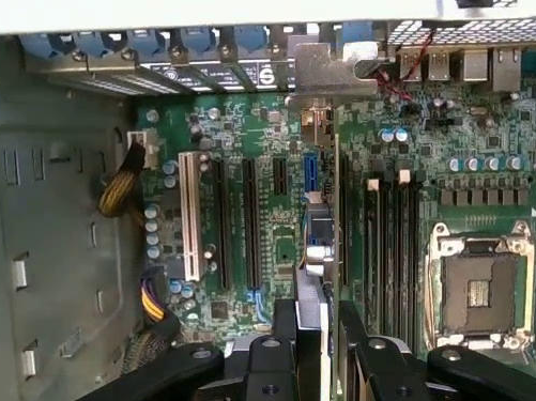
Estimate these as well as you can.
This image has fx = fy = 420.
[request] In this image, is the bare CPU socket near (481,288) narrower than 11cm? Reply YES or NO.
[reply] YES.
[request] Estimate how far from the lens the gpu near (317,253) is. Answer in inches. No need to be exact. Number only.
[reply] 6
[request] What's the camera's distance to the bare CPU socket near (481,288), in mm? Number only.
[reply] 291
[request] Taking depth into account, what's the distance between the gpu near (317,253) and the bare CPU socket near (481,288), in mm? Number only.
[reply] 199
